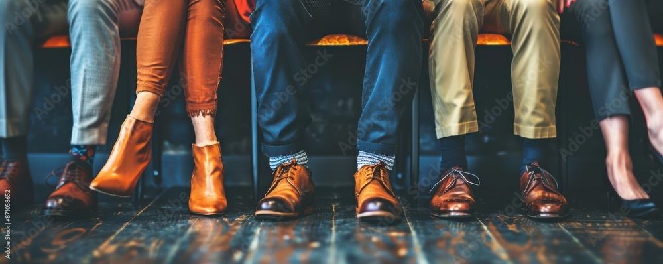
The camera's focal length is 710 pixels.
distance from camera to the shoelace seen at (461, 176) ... 1.77 m
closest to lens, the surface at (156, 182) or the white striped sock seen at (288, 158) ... the white striped sock seen at (288, 158)
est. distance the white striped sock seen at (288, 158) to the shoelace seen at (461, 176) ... 0.43 m
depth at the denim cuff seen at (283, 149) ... 1.76 m
